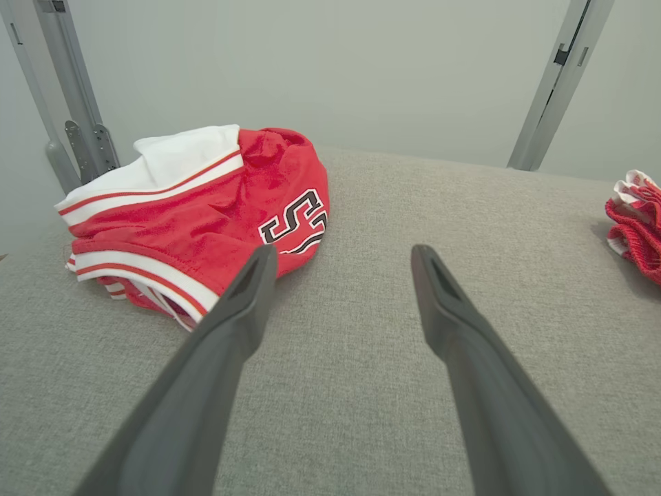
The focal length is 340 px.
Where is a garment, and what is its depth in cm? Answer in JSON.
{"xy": [219, 193], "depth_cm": 26.8}
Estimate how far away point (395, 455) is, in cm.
16.9
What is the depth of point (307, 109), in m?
0.74
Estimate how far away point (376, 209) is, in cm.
32.8
